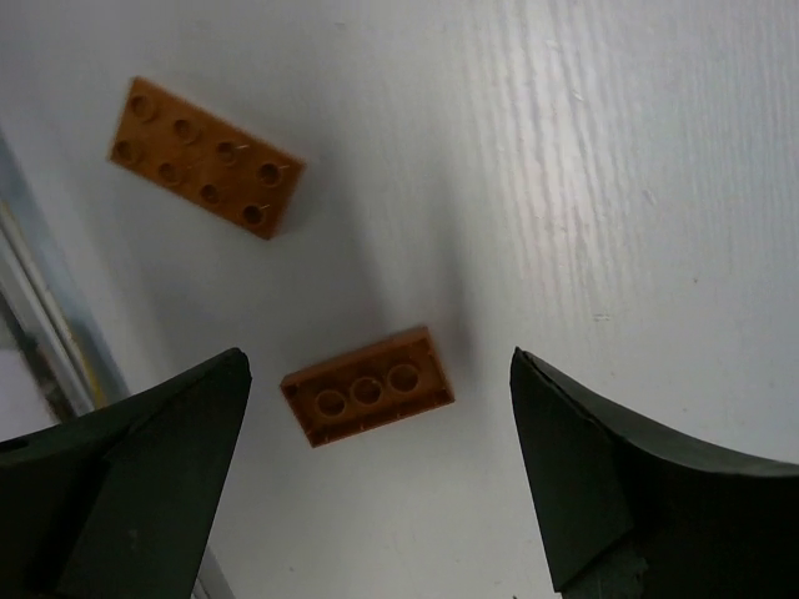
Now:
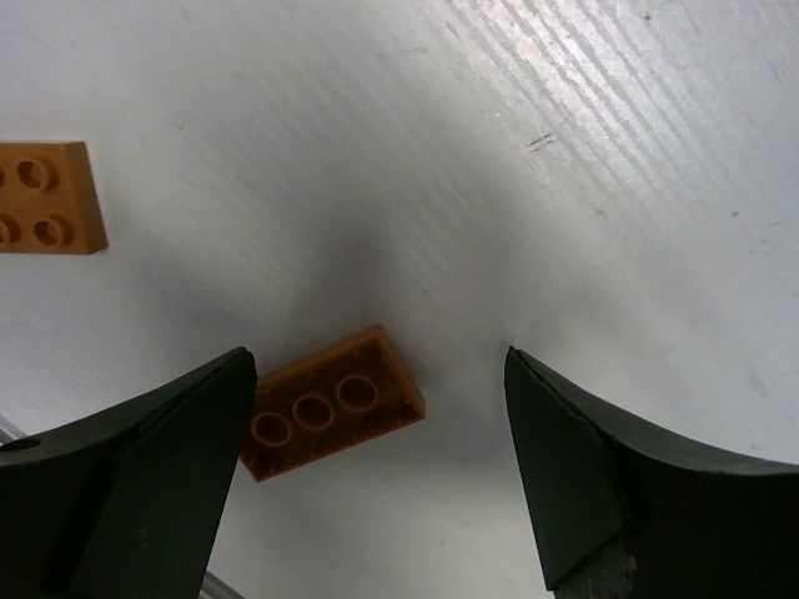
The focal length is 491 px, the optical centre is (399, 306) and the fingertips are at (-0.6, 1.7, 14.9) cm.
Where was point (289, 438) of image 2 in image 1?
[344, 413]
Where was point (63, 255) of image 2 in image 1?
[250, 232]
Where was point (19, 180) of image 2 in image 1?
[257, 171]
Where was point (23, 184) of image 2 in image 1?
[257, 175]
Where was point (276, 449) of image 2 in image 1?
[331, 421]
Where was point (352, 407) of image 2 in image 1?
[398, 390]
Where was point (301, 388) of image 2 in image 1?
[361, 372]
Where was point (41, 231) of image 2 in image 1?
[249, 211]
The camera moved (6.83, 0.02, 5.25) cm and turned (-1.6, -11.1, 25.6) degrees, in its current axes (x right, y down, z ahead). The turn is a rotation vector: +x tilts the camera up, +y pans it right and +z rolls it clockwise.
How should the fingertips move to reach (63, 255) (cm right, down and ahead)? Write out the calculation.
Same point in image 1: (250, 232)
Lens distortion: small
Corrected for the turn = (250, 232) rotated by (1.6, 11.1, -25.6) degrees = (327, 270)
Parallax in x = 327 - 63 = 264 px
Pixels from centre = 327 - 399 = -72 px
Depth = (focal length * move right - pixels from centre * move ahead) / parallax = (491 * 6.83 - (-72) * 5.25) / 264 = (3353.53 - (-378)) / 264 = 3731.53 / 264 = 14.1 cm
Right of the camera: about -9.8 cm
Down from the camera: about -1.5 cm
From the fingertips = (right, down, depth) - fingertips = (-9.8, -1.5, 14.1) - (-0.6, 1.7, 14.9) = (-9.2, -3.2, -0.8) cm
Would closing now pinch that exact spot? no
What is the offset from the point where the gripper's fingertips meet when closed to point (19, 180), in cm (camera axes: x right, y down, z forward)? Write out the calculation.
Same point in image 1: (257, 171)
Lens distortion: small
Corrected for the turn = (257, 171) rotated by (1.6, 11.1, -25.6) degrees = (307, 215)
Parallax in x = 307 - 19 = 288 px
Pixels from centre = 307 - 399 = -92 px
Depth = (focal length * move right - pixels from centre * move ahead) / parallax = (491 * 6.83 - (-92) * 5.25) / 288 = (3353.53 - (-483)) / 288 = 3836.53 / 288 = 13.3 cm
Right of the camera: about -10.5 cm
Down from the camera: about -3.5 cm
From the fingertips = (right, down, depth) - fingertips = (-10.5, -3.5, 13.3) - (-0.6, 1.7, 14.9) = (-9.9, -5.2, -1.6) cm
Would closing now pinch that exact spot? no
